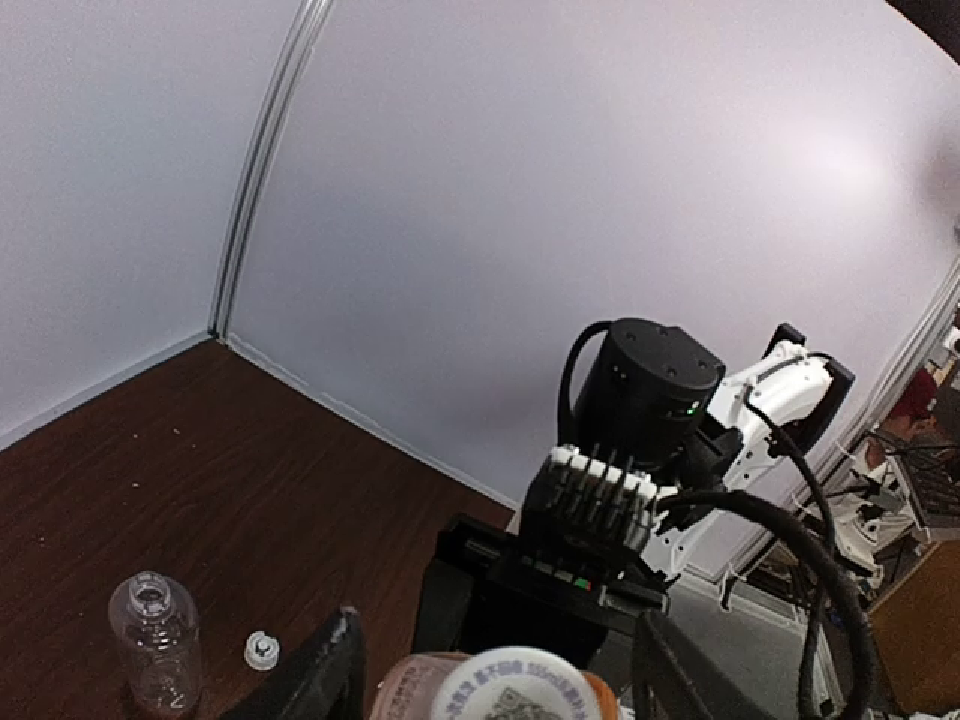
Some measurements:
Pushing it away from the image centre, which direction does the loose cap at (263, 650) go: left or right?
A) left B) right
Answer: A
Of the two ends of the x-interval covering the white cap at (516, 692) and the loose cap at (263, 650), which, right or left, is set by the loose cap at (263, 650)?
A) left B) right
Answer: A
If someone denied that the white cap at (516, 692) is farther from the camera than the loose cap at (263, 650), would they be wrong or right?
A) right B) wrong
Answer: A
